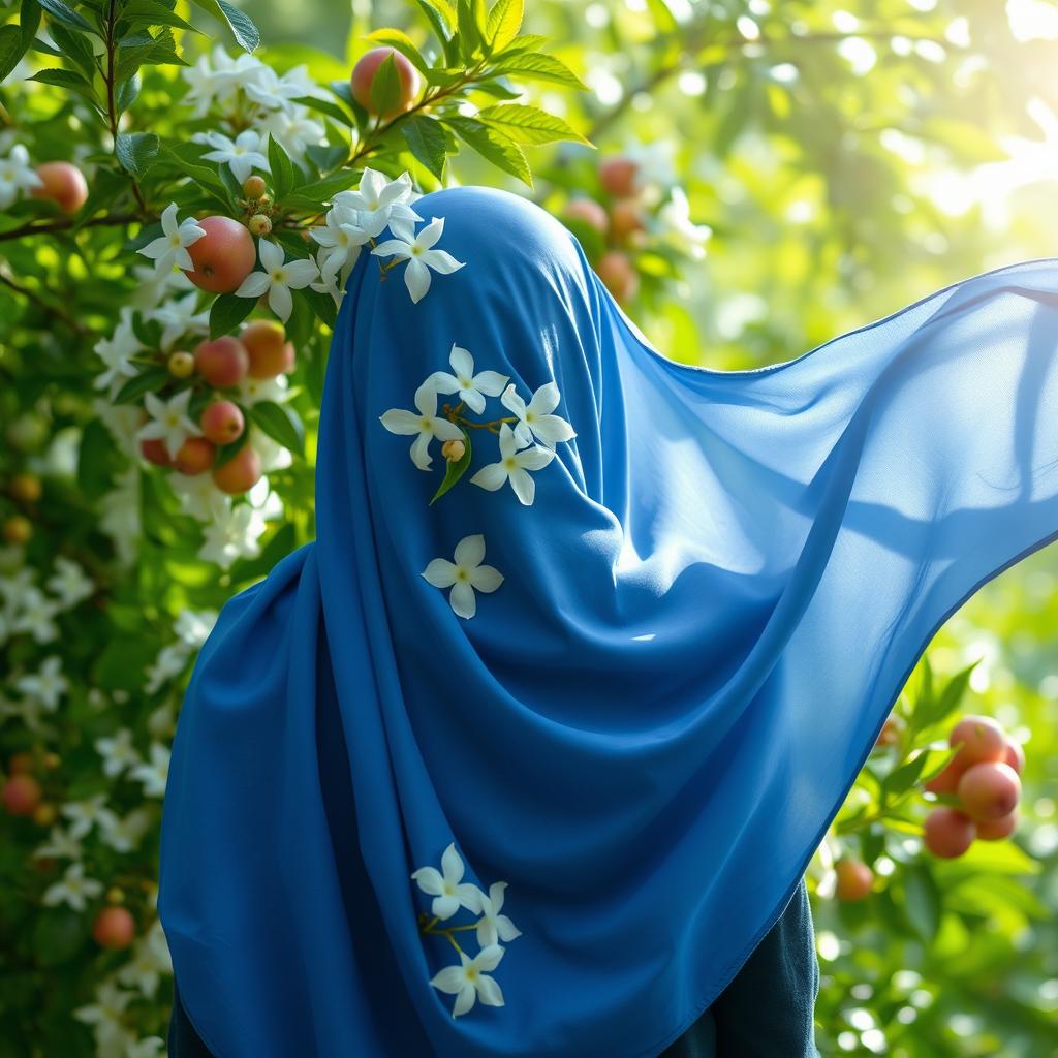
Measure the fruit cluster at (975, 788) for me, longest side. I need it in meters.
0.12
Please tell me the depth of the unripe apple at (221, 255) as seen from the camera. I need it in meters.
1.46
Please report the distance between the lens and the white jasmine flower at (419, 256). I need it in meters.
1.39
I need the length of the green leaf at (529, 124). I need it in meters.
0.09
